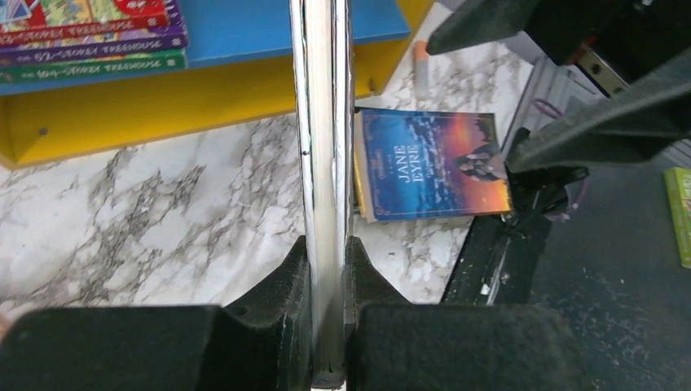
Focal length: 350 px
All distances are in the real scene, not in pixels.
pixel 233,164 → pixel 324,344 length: 0.41 meters
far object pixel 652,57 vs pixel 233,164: pixel 233,164
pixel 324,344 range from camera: 0.11 meters
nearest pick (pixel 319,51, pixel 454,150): pixel 319,51
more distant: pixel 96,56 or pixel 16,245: pixel 16,245
